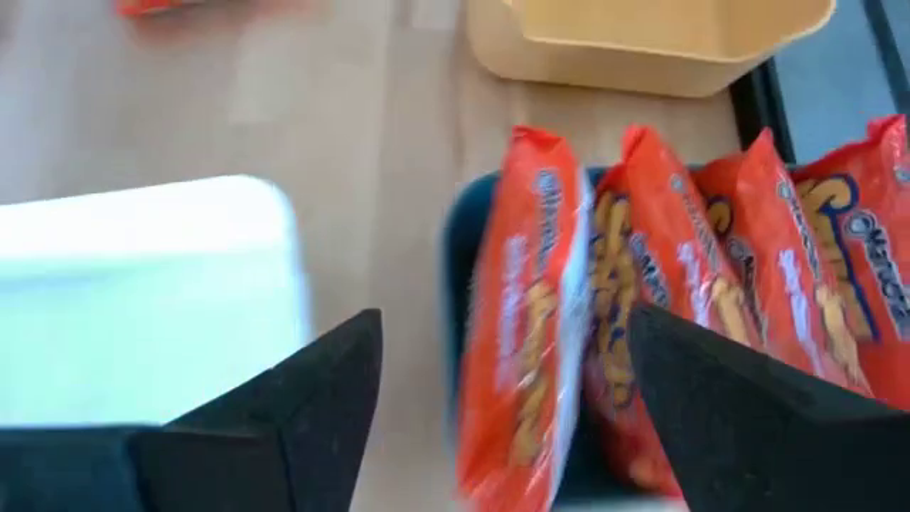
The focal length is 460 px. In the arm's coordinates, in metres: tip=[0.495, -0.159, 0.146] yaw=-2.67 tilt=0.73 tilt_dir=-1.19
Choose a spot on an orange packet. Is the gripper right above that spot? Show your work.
Orange packet: at (529, 293)
Going straight down, the gripper lands at: (478, 355)
Gap right in the picture ≈ 0.015 m
Gap up in the picture ≈ 0.019 m
Picture right, in the arm's axes = (cos(yaw), sin(yaw)) = (cos(-2.67), sin(-2.67)) = (-0.891, -0.454)
Picture up, in the arm's axes = (-sin(yaw), cos(yaw)) = (0.454, -0.891)
Move = gap right × picture right + gap up × picture up = 0.015 × (-0.891, -0.454) + 0.019 × (0.454, -0.891) = (-0.005, -0.024) m
New position = tip + move = (0.495, -0.159) + (-0.005, -0.024) = (0.490, -0.183) m
Distance to move = √((-0.005)² + (-0.024)²) = 0.025 m
Lined up (within 0.02 m)? 0.025 ≥ 0.02, so no
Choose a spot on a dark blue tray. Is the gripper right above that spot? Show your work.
Dark blue tray: at (589, 485)
Going straight down, the gripper lands at: (478, 355)
Gap right in the picture ≈ 0.060 m
Gap up in the picture ≈ -0.044 m
Picture right, in the arm's axes = (cos(yaw), sin(yaw)) = (cos(-2.67), sin(-2.67)) = (-0.891, -0.454)
Picture up, in the arm's axes = (-sin(yaw), cos(yaw)) = (0.454, -0.891)
Move = gap right × picture right + gap up × picture up = 0.060 × (-0.891, -0.454) + (-0.044) × (0.454, -0.891) = (-0.073, 0.012) m
New position = tip + move = (0.495, -0.159) + (-0.073, 0.012) = (0.422, -0.147) m
Distance to move = √((-0.073)² + 0.012²) = 0.074 m
Lined up (within 0.02 m)? 0.074 ≥ 0.02, so no
